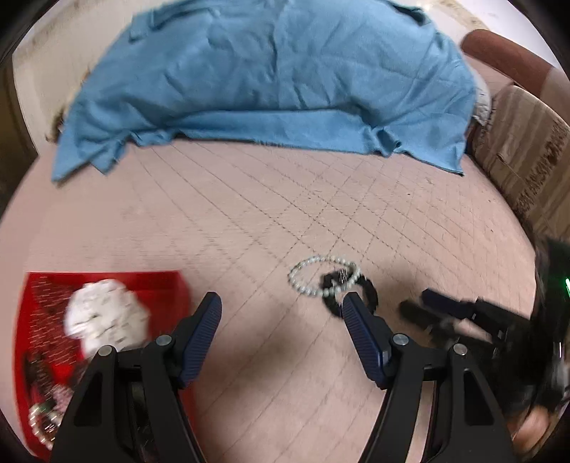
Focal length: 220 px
### Estimate the distance from the camera to the white scrunchie located at (106, 320).
[A] 128 mm [B] 449 mm [C] 240 mm
[A] 128 mm

### Tell me how far into the scene the blue cloth located at (278, 78) sits, measured from the camera.
[A] 295 mm [B] 539 mm [C] 984 mm
[A] 295 mm

### the red tray located at (171, 281) or pixel (342, 258) nearer to camera
[A] pixel (342, 258) [B] the red tray located at (171, 281)
[B] the red tray located at (171, 281)

### The white scrunchie located at (106, 320) from the blue cloth located at (278, 78), distance?
[A] 201 mm [B] 101 mm [C] 400 mm
[C] 400 mm

### Of the two, pixel (211, 96) and pixel (252, 309), which is closest to the camera?
[A] pixel (211, 96) [B] pixel (252, 309)
[B] pixel (252, 309)

### quick check: pixel (133, 130) or pixel (221, 273) closer to cam?
[A] pixel (133, 130) [B] pixel (221, 273)
[B] pixel (221, 273)

